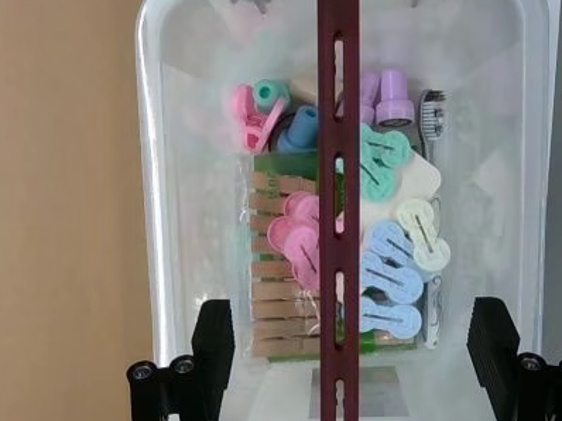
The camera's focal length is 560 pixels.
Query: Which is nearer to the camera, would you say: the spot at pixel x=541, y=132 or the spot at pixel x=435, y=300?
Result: spot at pixel x=541, y=132
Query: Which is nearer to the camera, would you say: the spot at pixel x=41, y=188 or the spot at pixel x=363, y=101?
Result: spot at pixel x=363, y=101
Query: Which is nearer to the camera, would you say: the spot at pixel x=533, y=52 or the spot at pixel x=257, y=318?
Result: spot at pixel x=533, y=52
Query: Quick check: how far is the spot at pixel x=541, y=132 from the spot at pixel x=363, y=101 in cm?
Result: 16.1
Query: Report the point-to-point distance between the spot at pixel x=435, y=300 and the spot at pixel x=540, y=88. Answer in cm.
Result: 18.8
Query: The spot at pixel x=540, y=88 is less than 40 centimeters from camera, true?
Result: yes
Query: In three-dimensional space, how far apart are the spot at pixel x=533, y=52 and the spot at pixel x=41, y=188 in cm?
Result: 39.9
